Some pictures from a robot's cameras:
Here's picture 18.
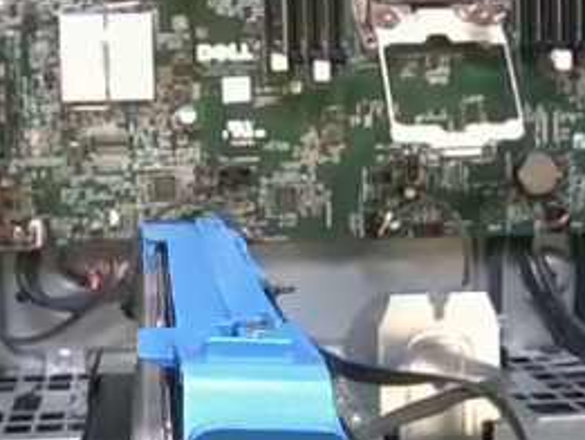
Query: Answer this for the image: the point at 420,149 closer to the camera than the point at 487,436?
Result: no
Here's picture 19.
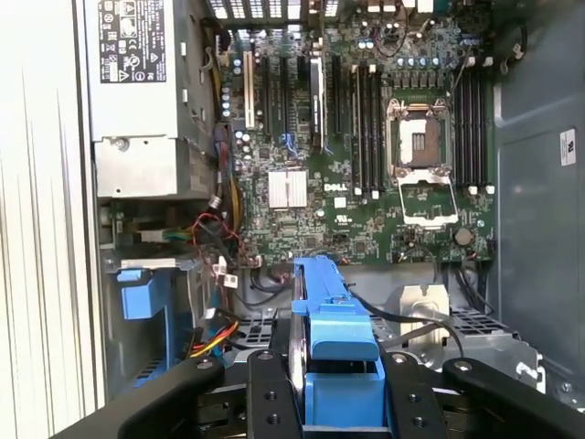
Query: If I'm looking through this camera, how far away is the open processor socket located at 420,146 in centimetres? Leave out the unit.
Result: 44.0
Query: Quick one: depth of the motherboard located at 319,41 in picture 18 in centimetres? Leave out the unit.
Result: 43.9
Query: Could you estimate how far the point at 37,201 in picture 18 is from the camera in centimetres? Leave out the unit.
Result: 42.6
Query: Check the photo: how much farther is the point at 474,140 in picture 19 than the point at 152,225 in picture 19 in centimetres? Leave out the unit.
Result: 7.7
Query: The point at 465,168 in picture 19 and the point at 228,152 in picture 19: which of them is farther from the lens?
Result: point at 465,168 in picture 19
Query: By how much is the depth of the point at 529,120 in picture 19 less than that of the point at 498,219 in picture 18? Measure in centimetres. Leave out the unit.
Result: 9.3
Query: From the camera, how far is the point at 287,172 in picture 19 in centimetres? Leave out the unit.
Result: 43.2
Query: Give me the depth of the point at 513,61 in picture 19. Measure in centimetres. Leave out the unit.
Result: 41.0
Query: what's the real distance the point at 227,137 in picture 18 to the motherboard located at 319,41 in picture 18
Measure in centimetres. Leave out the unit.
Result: 6.5
